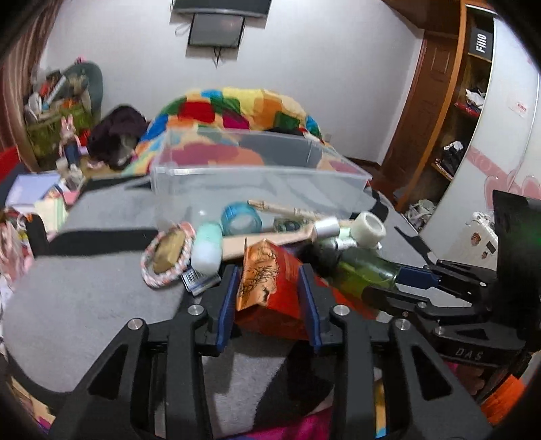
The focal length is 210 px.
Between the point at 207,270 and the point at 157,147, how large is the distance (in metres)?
0.603

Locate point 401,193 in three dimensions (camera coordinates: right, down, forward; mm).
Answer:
(1217, -229, 1650)

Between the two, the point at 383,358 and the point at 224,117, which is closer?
the point at 383,358

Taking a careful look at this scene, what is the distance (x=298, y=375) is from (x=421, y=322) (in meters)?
0.087

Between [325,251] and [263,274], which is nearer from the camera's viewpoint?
[263,274]

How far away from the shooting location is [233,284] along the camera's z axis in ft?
0.332

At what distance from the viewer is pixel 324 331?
69 millimetres

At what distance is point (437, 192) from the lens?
1.336 m

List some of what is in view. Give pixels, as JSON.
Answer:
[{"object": "wardrobe", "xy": [456, 101]}, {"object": "pink-white rope ring", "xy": [166, 254]}]

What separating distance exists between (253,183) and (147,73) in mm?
1771

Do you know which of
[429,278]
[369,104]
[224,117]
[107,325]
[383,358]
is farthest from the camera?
[369,104]

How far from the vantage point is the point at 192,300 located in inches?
5.68

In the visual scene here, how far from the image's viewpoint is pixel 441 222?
103.9cm

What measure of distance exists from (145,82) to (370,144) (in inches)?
97.09

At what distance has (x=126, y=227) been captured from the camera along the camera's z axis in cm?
18.7

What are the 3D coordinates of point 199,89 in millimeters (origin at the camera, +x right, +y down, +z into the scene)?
(-590, -1063, 1401)

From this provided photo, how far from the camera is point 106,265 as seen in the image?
5.65 inches

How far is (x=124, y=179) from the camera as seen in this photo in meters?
0.270
